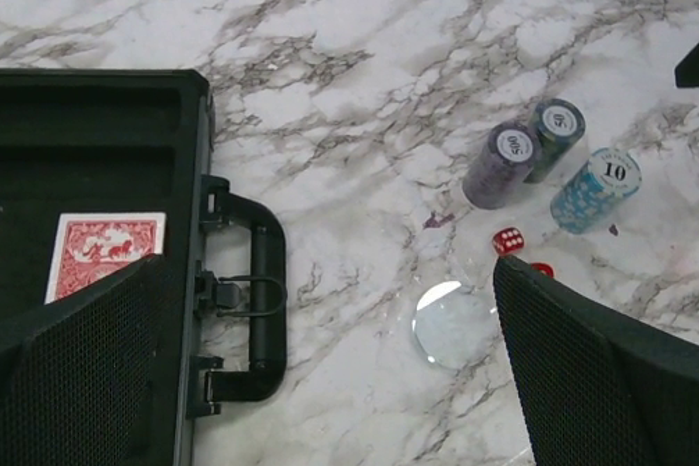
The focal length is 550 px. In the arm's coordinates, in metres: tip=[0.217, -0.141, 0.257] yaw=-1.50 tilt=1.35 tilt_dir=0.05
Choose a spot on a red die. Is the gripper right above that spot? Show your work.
Red die: pixel (509, 239)
Where the gripper would land: (310, 392)
Gap right in the image ≈ 0.145 m
Gap up in the image ≈ 0.109 m
Image right, in the arm's axes = (cos(yaw), sin(yaw)) = (cos(-1.50), sin(-1.50)) = (0.071, -0.997)
Image up, in the arm's axes = (-sin(yaw), cos(yaw)) = (0.997, 0.071)
Move = gap right × image right + gap up × image up = 0.145 × (0.071, -0.997) + 0.109 × (0.997, 0.071) = (0.119, -0.137) m
New position = tip + move = (0.217, -0.141) + (0.119, -0.137) = (0.336, -0.278) m
Distance to move = √(0.119² + (-0.137)²) = 0.181 m
Lined up (within 0.02 m)? 0.181 ≥ 0.02, so no
